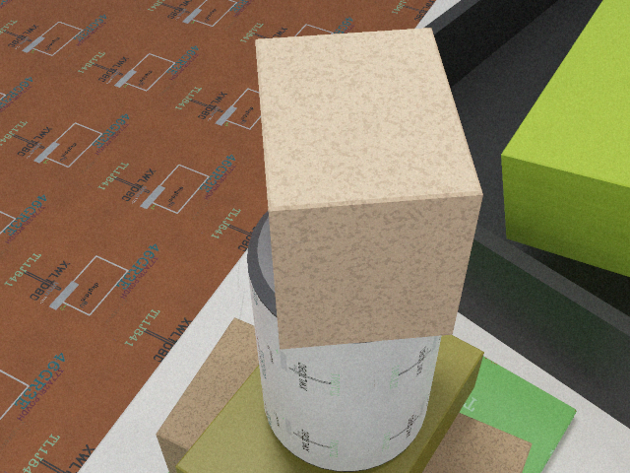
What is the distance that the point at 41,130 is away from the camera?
1699mm

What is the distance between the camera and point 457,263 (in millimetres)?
232

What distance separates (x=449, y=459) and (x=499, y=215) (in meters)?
0.238

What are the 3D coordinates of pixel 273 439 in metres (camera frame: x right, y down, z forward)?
(-0.018, 0.090, 0.358)

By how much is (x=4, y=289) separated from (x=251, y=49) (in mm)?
790

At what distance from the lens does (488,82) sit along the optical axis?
676 millimetres

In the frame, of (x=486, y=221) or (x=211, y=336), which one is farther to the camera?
(x=486, y=221)

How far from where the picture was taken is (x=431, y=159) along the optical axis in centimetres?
21.8

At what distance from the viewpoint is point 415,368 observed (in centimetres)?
29.5

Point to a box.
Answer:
(364, 186)

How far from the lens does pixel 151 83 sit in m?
1.794

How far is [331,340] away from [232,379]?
172 mm

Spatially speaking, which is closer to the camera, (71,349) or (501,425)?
(501,425)

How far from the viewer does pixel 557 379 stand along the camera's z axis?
49.8 centimetres

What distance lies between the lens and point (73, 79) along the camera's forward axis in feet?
5.924

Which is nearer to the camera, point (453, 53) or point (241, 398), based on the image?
point (241, 398)

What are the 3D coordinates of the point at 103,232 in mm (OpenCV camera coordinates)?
(-396, -8, 1518)

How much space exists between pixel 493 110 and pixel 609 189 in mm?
228
